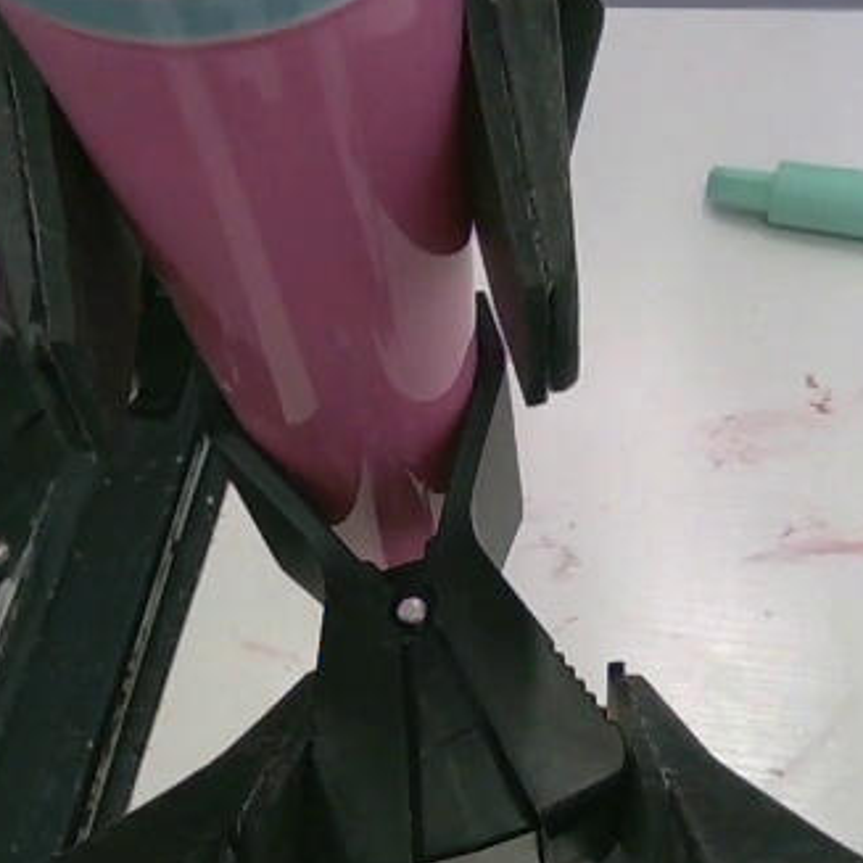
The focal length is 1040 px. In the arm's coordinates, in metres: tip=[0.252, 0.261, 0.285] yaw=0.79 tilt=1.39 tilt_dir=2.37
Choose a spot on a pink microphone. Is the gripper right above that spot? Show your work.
Pink microphone: pixel (254, 80)
Where the gripper would land: (479, 699)
Error right in the image ≈ -0.007 m
Error up in the image ≈ 0.010 m
Image right, in the arm's axes = (cos(yaw), sin(yaw)) = (cos(0.79), sin(0.79)) = (0.704, 0.710)
Image up, in the arm's axes = (-sin(yaw), cos(yaw)) = (-0.710, 0.704)
Move = error right * image right + error up * image up = -0.007 * (0.704, 0.710) + 0.010 * (-0.710, 0.704) = (-0.012, 0.002) m
New position = tip + move = (0.252, 0.261) + (-0.012, 0.002) = (0.240, 0.263) m
Length of the move = sqrt((-0.012)^2 + 0.002^2) = 0.012 m
Lined up (within 0.02 m)? 0.012 < 0.02, so yes
